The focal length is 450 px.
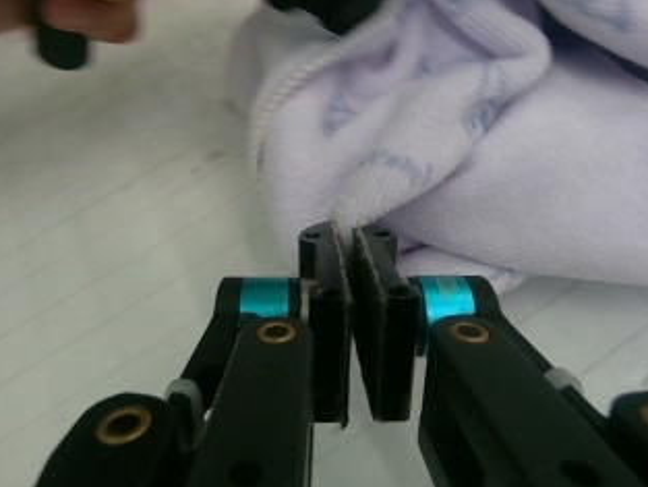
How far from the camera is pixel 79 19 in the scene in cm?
17.2

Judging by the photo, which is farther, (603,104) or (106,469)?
(603,104)

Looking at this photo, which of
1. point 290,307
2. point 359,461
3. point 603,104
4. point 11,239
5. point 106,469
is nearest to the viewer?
point 106,469

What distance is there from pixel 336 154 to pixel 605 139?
0.078 metres

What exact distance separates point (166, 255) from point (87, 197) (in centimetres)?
5.6

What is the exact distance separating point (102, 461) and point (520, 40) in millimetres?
155

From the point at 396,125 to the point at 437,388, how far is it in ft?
0.277

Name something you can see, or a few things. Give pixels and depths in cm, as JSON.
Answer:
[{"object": "towel", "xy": [531, 183], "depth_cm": 13.3}]

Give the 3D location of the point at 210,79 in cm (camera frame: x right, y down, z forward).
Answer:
(-5.7, -8.1, 22.0)

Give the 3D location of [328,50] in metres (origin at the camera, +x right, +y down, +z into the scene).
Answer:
(0.001, -0.066, 0.155)

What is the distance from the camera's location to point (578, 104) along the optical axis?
14.1cm

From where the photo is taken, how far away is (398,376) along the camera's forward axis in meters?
0.082

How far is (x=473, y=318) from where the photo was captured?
0.074 metres

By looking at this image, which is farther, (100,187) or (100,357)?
(100,187)

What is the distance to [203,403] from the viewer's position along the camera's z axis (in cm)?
6.9

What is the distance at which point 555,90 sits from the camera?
145 millimetres

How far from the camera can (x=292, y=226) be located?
0.139m

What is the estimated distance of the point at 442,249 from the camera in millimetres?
132
